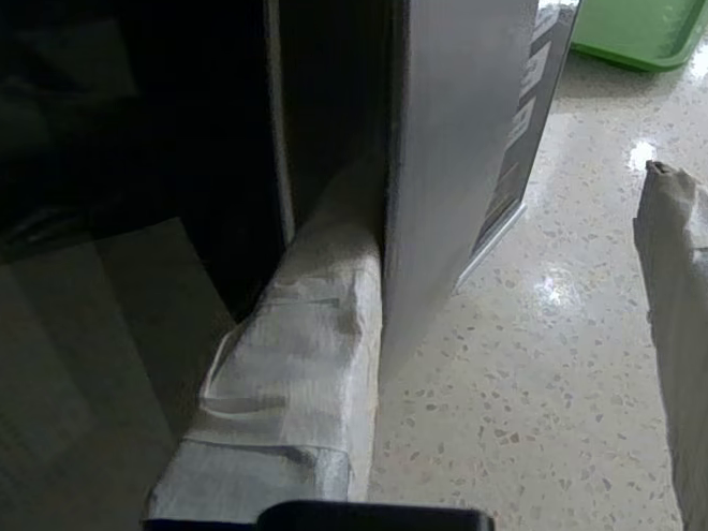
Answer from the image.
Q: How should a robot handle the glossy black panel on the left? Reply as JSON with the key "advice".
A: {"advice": "Move slowly and press gently so the shiny surface isn't scratched."}
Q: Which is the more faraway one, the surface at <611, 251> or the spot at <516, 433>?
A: the surface at <611, 251>
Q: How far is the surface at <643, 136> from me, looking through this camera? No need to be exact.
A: approx. 33 cm
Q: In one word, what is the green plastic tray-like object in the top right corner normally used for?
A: Holding
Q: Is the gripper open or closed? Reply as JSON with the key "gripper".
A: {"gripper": "open"}
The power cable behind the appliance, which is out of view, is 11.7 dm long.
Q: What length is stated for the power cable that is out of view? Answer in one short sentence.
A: The power cable is 11.7 dm long.
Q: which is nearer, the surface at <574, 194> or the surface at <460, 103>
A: the surface at <460, 103>
